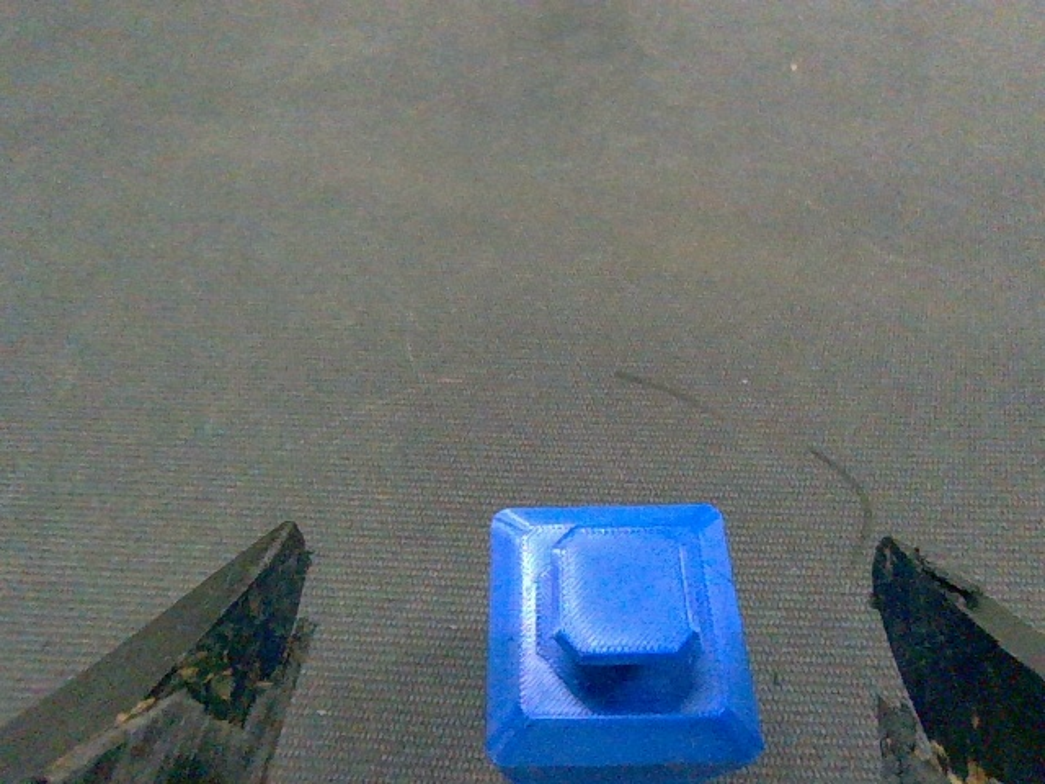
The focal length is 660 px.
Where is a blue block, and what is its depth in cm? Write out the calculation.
Location: (618, 673)
Endpoints: (489, 644), (743, 644)
Size in pixels = 743 − 489 = 254 px
Actual size ≈ 4.3 cm
Distance from the camera = focal length × actual size ÷ size in pixels = 660 × 4.3 ÷ 254 = 11.2 cm
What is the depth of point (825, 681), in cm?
17.7
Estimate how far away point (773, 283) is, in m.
0.270
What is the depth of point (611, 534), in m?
0.110
